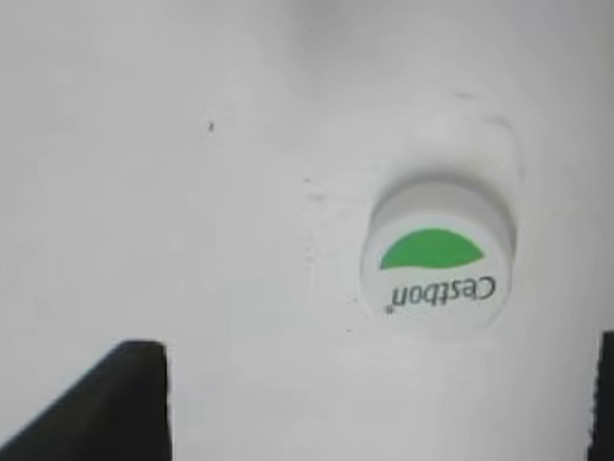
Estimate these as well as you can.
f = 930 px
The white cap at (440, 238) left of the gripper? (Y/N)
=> N.
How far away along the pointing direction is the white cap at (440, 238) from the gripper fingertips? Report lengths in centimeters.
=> 6.3
